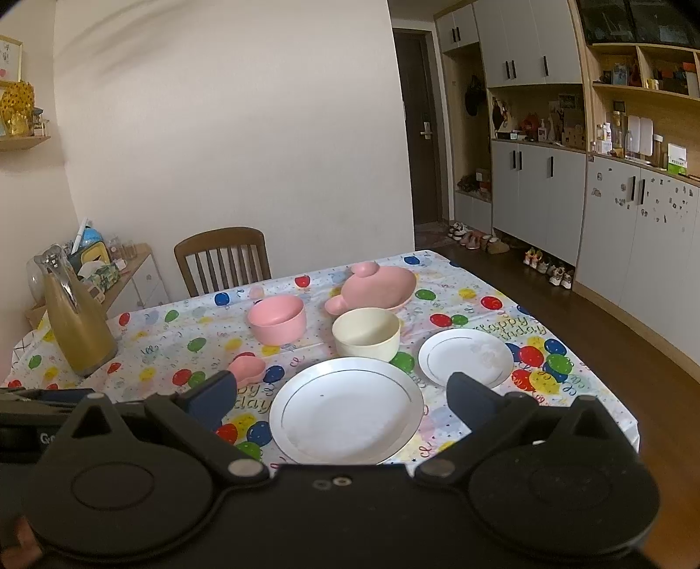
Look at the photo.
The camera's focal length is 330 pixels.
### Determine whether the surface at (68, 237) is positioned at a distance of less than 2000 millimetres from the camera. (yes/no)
Yes

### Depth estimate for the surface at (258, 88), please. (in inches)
Close to 45.7 inches.

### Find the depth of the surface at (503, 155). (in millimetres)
Close to 2279 millimetres.

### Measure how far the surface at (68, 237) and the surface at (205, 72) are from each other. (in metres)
The distance is about 0.948 metres.

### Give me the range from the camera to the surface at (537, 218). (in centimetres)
About 213.1 centimetres from the camera.

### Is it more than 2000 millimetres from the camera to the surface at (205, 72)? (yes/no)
No

